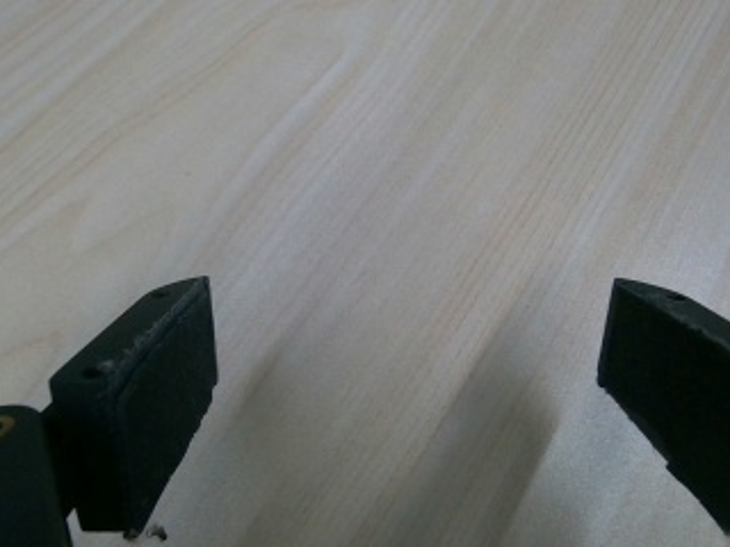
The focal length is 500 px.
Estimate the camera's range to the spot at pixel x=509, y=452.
11.2 centimetres
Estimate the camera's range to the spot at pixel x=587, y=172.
13.9 centimetres
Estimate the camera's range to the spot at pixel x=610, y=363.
9.4 centimetres
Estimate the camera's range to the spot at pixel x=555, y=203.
13.5 centimetres
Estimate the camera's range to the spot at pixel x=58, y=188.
13.4 centimetres
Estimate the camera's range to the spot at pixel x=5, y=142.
13.9 centimetres
